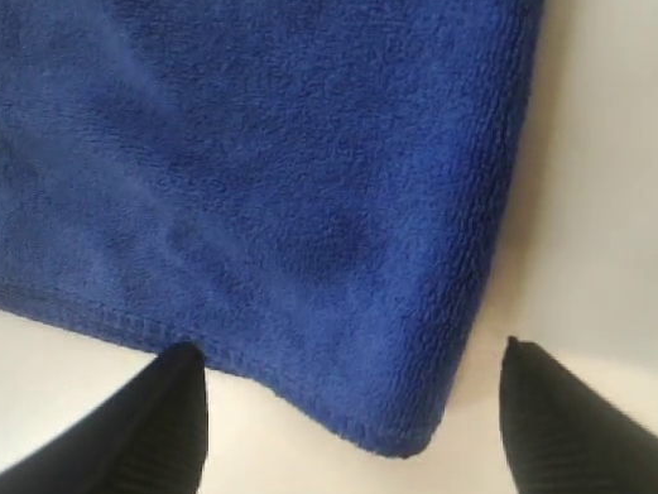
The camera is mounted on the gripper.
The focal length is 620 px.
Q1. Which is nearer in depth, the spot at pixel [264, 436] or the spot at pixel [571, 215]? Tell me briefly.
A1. Closer: the spot at pixel [571, 215]

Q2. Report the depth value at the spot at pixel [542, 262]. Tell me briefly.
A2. Depth: 13.6 cm.

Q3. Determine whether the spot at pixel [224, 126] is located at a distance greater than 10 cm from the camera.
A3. yes

